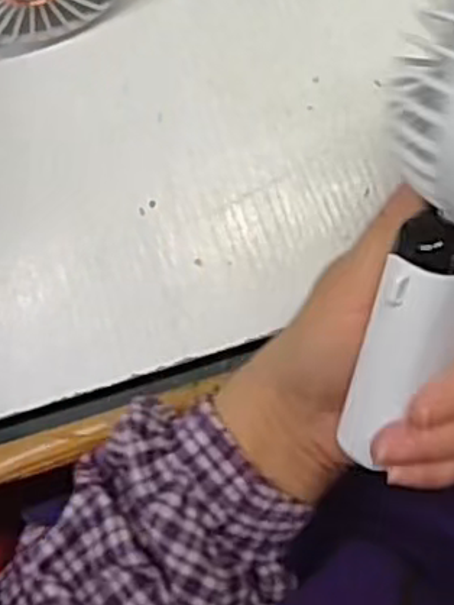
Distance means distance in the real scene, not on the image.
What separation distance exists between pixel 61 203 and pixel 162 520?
15.5 cm

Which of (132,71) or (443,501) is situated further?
(443,501)

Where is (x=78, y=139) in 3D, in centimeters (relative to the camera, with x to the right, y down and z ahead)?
(-6.9, -7.7, 40.9)

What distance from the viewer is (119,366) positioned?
40.7 centimetres

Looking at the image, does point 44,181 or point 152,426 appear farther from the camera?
point 44,181

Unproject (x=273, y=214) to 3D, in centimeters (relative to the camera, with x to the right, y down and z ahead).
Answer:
(2.1, -4.0, 39.6)

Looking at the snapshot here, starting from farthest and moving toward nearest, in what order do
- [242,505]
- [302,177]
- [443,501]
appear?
[443,501] → [302,177] → [242,505]

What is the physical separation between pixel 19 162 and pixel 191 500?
175 millimetres

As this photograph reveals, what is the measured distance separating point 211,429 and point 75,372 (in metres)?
0.082

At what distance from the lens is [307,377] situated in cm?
33.1

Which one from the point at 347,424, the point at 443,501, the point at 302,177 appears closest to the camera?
the point at 347,424

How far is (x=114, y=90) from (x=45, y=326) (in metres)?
0.113

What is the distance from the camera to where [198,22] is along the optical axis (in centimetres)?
40.0

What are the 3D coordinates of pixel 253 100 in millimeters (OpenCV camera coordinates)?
(12, -93, 396)

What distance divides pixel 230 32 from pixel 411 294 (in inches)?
6.95

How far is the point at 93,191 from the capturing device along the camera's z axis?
0.409 m

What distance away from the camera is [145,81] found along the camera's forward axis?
403mm

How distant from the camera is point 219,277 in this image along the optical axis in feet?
1.314

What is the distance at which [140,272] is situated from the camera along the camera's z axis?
40.6 centimetres

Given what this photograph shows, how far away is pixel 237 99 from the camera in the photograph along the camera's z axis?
39.8 cm

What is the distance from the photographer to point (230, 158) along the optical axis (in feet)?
1.306

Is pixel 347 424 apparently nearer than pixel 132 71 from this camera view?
Yes
